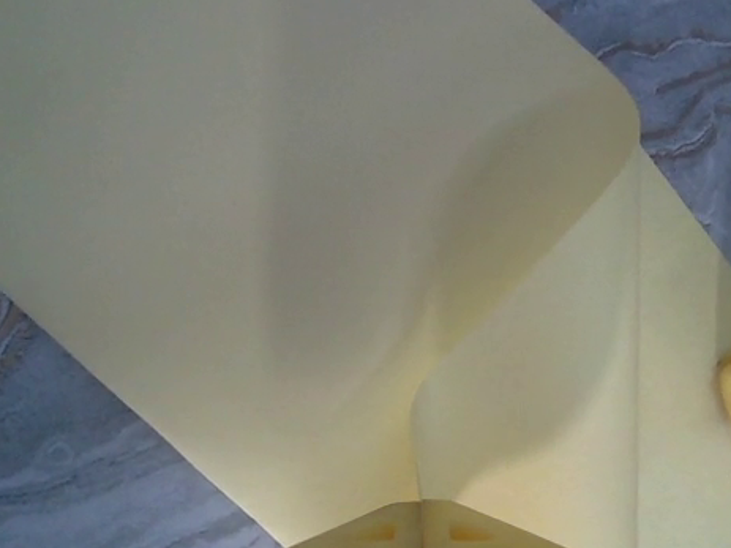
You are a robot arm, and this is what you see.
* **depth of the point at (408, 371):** 10.7 centimetres
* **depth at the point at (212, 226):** 10.0 centimetres
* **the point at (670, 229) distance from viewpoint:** 12.0 centimetres
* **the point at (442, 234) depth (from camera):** 10.9 centimetres
